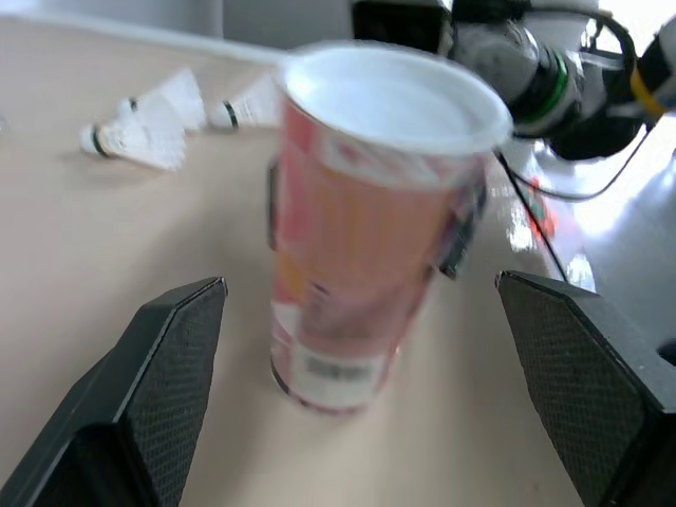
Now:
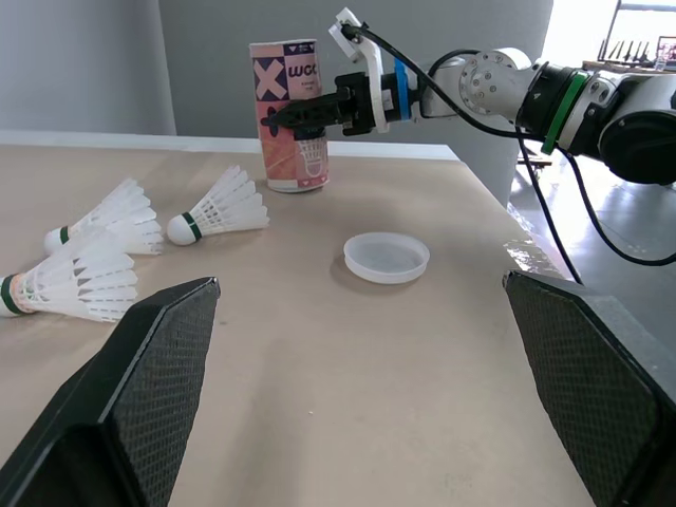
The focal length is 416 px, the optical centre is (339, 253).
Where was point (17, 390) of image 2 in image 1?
[104, 200]
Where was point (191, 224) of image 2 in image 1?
[231, 115]
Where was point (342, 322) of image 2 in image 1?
hidden
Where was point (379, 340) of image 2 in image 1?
hidden
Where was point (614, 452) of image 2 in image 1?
on the gripper
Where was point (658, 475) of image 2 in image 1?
on the gripper
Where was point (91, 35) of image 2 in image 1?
out of view
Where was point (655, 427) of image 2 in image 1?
on the gripper
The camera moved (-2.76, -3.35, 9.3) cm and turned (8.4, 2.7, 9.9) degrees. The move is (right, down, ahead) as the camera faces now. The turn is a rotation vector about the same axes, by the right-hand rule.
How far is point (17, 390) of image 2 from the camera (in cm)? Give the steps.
Match in image 1: (104, 200)
Lens distortion: small
Corrected for the turn = (104, 200) rotated by (-8.4, -2.7, -9.9) degrees = (77, 304)
Parallax in y = 304 - 390 = -86 px
Pixels from centre = 304 - 253 = 51 px
Depth = (focal length * move down - pixels from centre * move ahead) / parallax = (416 * (-3.35) - 51 * 9.3) / (-86) = (-1393.6 - 474.3) / (-86) = -1867.9 / (-86) = 21.7 cm
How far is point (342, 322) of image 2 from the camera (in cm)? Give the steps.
Match in image 1: hidden, so can't triangulate
Depth ~ 26.3 cm
